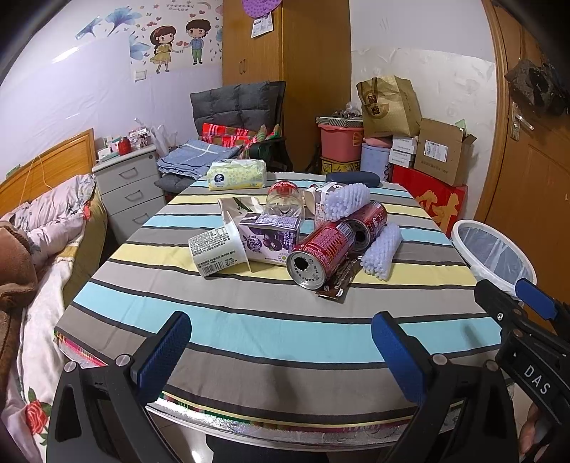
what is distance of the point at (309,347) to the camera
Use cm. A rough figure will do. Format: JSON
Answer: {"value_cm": 18}
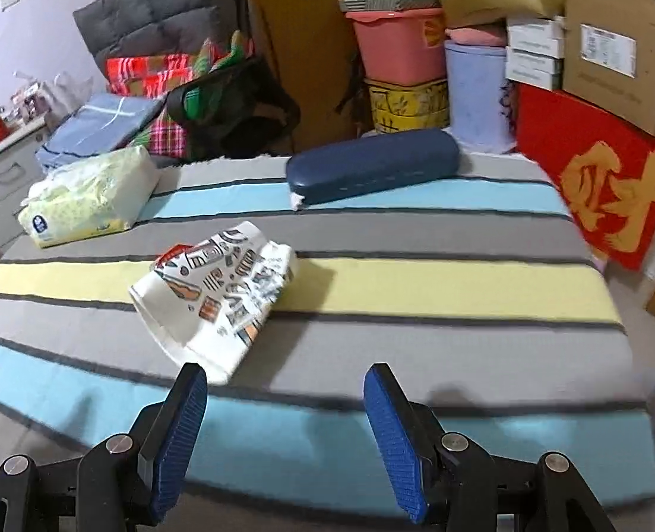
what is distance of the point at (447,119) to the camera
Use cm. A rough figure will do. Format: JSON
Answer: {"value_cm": 90}
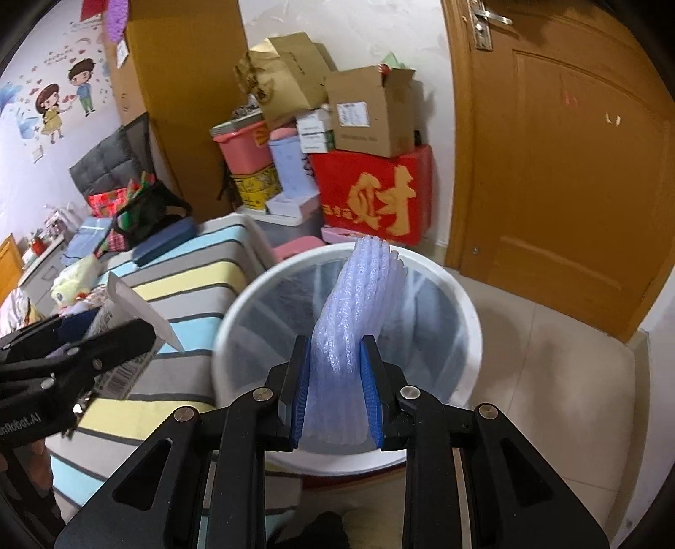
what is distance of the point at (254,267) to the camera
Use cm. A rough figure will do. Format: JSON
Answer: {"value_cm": 39}
